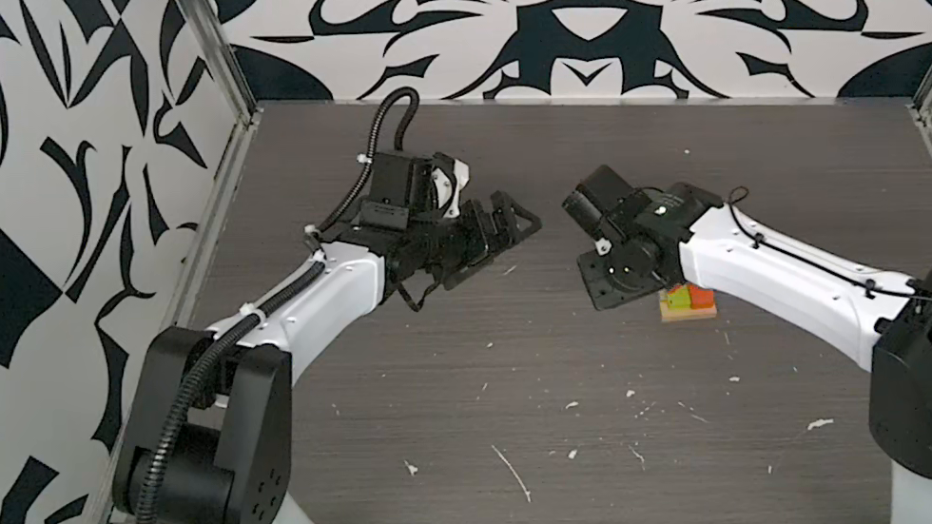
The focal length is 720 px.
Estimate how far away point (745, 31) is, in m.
1.178
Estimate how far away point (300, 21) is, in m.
1.153
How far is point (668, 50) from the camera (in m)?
1.200
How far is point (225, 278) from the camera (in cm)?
105.1
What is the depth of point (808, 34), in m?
1.186
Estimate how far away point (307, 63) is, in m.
1.213
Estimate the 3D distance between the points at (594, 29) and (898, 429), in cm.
80.2
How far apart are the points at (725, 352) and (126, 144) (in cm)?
84.0
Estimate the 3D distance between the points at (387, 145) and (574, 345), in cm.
50.5
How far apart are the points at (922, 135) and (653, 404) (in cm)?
70.0
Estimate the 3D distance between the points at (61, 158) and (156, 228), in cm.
21.8
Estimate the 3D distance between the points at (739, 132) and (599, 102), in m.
0.247
